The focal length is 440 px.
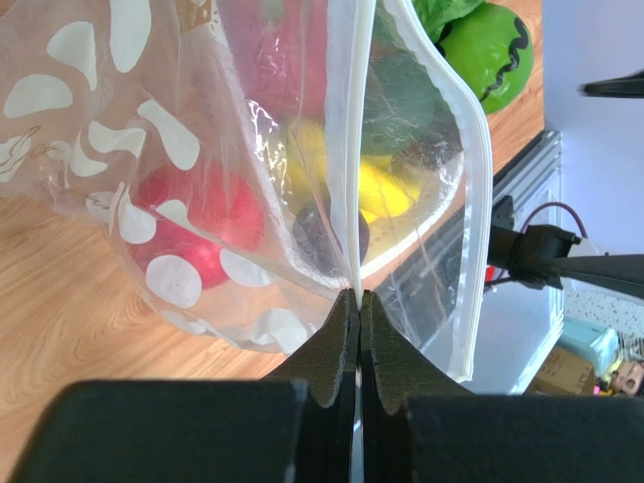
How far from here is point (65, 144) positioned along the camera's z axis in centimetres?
27.6

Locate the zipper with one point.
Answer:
[353,152]

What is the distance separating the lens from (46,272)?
0.304 meters

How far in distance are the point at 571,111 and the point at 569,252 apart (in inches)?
12.43

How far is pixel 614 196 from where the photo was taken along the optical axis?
78.3 cm

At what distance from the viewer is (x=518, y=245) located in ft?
1.992

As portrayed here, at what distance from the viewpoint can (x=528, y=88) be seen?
2.215 feet

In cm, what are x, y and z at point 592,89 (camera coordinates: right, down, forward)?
(13.0, -7.3, 19.7)

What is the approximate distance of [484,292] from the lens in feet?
2.398

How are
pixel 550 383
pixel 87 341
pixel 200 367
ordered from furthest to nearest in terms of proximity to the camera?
1. pixel 550 383
2. pixel 200 367
3. pixel 87 341

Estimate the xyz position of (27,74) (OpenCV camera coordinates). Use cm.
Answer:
(-16.2, -9.3, 25.7)

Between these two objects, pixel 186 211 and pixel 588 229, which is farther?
pixel 588 229

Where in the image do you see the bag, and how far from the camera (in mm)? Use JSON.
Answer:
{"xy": [78, 121], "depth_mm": 275}

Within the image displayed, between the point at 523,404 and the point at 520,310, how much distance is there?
3.068ft

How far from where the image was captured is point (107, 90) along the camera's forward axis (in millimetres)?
272

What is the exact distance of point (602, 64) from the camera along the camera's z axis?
0.654 m

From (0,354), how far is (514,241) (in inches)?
23.25

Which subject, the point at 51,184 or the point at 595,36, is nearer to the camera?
the point at 51,184

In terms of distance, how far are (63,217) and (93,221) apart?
0.057 feet
